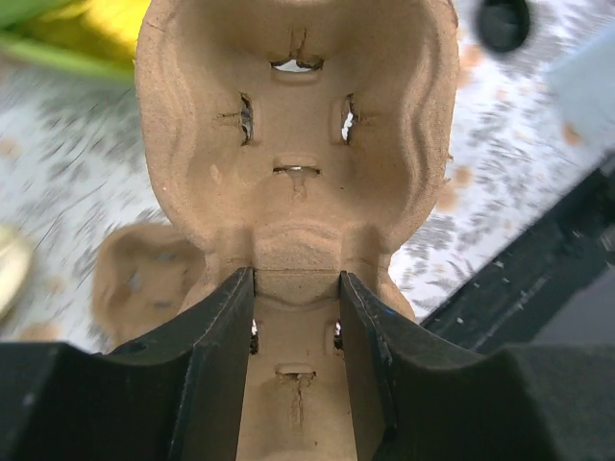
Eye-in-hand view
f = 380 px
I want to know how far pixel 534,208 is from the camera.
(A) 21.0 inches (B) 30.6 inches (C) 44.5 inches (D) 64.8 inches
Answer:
(A)
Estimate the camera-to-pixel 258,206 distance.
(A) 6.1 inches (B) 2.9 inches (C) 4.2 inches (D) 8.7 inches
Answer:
(A)
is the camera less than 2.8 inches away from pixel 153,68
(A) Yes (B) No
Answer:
(B)
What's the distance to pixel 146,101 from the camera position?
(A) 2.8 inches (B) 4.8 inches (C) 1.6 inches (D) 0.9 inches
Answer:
(B)
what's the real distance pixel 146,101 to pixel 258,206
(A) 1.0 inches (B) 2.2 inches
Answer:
(B)
